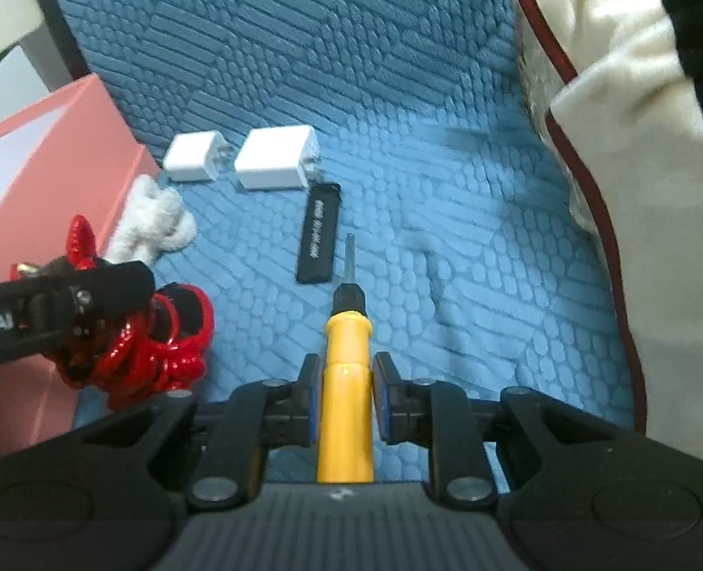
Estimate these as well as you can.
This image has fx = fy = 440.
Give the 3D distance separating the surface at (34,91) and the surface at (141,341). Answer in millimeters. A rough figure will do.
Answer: About 884 millimeters
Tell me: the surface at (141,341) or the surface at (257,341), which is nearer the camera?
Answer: The surface at (141,341)
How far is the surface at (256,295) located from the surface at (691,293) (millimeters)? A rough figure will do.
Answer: About 247 millimeters
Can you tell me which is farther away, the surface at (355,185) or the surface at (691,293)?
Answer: The surface at (355,185)
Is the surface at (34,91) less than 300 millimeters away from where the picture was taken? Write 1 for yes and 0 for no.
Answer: 0
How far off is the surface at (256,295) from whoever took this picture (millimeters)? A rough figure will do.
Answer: About 276 millimeters
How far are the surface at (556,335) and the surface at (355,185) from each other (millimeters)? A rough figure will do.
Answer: About 180 millimeters
